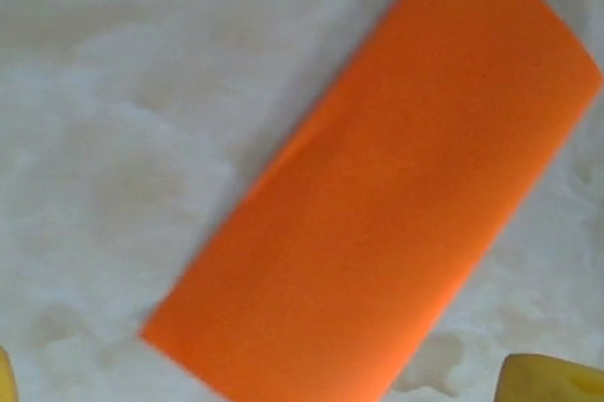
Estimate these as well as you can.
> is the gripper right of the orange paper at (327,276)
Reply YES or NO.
NO
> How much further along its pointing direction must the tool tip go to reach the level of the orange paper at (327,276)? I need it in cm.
Close to 12.2 centimeters.
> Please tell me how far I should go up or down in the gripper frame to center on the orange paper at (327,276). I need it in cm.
It's 7.3 centimeters down in the gripper's frame.
